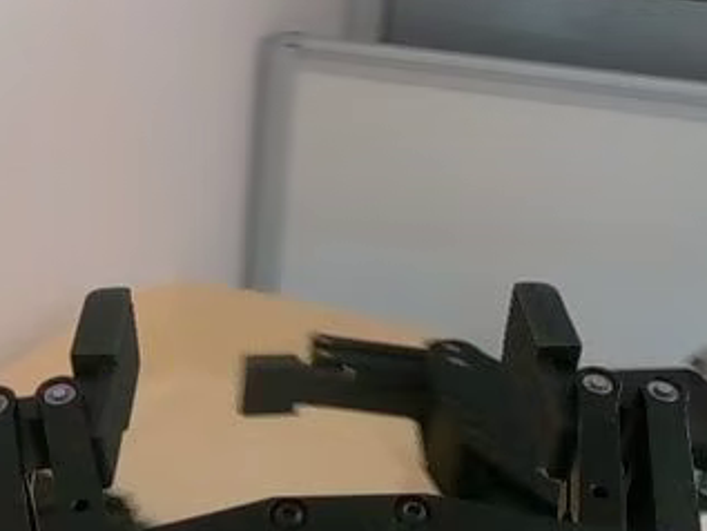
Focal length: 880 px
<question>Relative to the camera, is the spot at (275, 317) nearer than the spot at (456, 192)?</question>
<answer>Yep.</answer>
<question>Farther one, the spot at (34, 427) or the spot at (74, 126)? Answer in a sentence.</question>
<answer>Comparing the spot at (74, 126) and the spot at (34, 427), the more distant object is the spot at (74, 126).</answer>
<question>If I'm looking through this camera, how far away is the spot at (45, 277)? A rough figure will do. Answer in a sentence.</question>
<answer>The distance between the lens and the spot at (45, 277) is 22 inches.</answer>
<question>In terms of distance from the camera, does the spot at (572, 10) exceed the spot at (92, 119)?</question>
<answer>Yep.</answer>
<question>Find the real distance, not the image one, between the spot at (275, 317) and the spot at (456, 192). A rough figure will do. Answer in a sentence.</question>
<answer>Going straight from the spot at (275, 317) to the spot at (456, 192) covers 12 inches.</answer>
